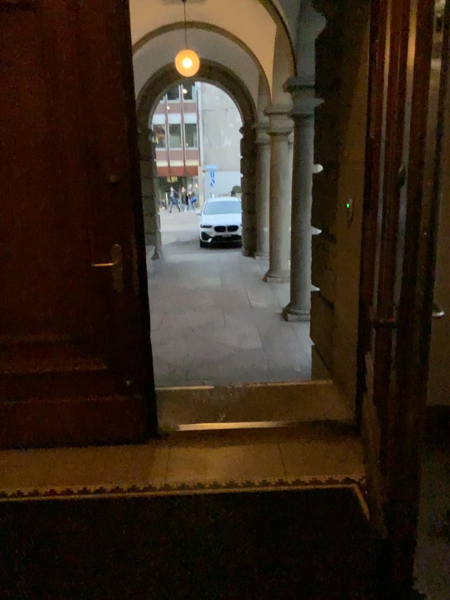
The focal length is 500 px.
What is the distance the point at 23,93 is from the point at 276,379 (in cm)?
232

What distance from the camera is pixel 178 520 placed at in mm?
2145

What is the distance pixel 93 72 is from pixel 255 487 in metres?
2.10

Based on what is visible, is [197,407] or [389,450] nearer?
[389,450]

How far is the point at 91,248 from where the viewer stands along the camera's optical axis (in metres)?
2.55

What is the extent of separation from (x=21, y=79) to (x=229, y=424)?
211 centimetres

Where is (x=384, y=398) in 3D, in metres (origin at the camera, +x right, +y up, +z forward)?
(0.57, -0.38, 1.78)

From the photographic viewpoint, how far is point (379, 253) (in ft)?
6.79

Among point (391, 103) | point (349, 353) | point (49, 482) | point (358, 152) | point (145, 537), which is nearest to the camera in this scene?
point (391, 103)

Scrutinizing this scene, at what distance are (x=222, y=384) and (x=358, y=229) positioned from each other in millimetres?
1508

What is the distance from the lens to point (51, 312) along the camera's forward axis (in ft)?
8.66

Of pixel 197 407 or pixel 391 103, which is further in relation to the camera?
pixel 197 407

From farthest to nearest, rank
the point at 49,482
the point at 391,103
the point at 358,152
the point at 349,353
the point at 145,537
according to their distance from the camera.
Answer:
the point at 349,353 → the point at 358,152 → the point at 49,482 → the point at 145,537 → the point at 391,103

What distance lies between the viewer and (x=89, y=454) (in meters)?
2.65

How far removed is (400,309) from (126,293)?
1.55 metres

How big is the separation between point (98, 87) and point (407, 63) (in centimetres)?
154

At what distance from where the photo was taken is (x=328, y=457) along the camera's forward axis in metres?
2.56

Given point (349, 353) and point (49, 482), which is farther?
point (349, 353)

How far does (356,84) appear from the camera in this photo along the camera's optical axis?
2566mm

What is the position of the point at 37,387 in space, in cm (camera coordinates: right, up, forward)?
(-102, -51, 271)

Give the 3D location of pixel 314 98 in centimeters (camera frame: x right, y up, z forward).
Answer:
(73, 158, 401)

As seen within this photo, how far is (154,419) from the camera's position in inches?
114

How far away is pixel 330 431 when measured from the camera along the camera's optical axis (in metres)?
2.81
